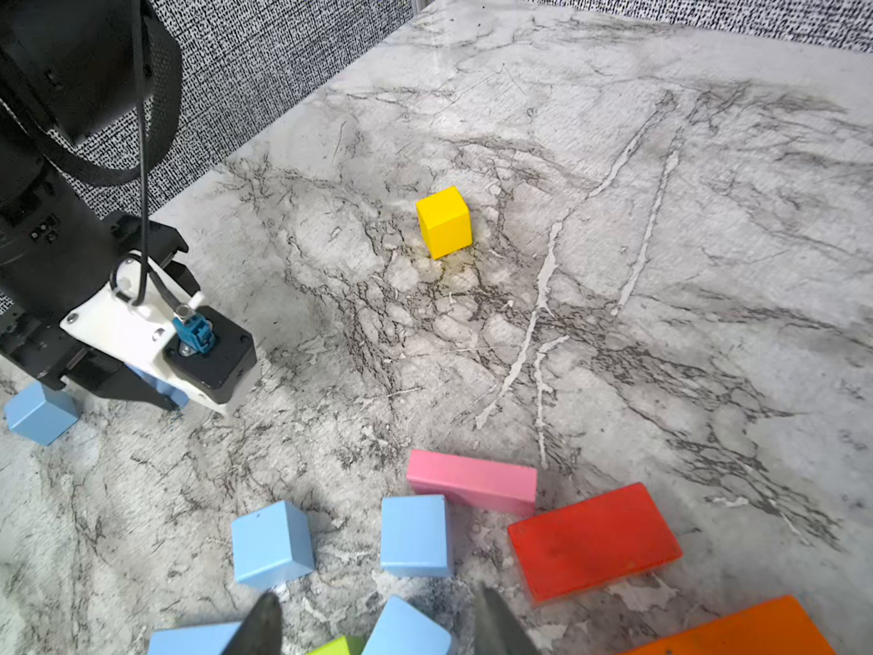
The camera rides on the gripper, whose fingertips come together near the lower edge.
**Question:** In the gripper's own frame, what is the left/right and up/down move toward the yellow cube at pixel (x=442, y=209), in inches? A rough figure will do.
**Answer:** 2in to the right, then 2in up

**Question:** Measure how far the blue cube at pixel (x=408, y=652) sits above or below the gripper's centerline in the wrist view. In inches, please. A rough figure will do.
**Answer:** 3in down

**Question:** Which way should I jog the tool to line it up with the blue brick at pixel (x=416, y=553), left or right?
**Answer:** right

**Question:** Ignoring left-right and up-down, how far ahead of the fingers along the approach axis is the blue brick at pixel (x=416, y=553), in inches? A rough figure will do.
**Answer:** 3in

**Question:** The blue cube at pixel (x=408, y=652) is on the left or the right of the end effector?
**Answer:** right

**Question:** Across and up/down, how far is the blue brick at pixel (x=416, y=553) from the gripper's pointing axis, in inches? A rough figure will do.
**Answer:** 1in to the right, then 3in down

